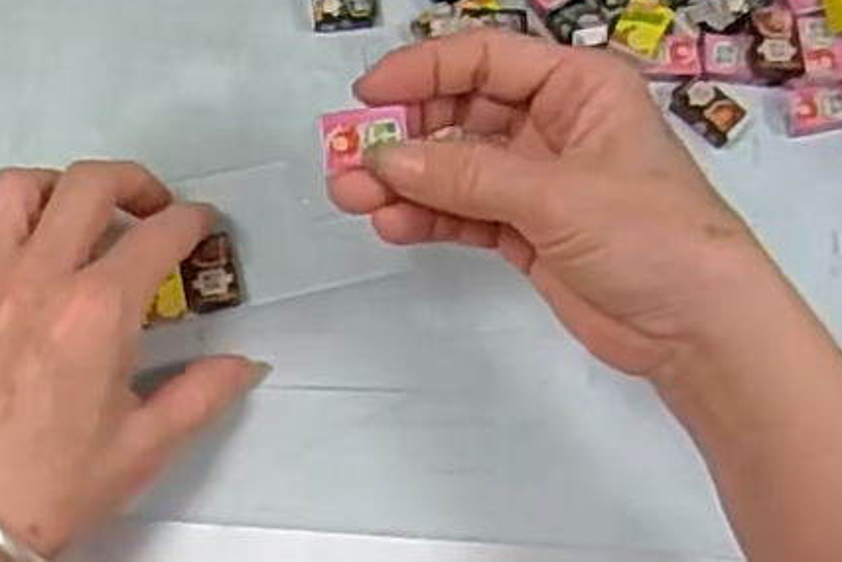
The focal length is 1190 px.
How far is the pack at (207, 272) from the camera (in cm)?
42.0
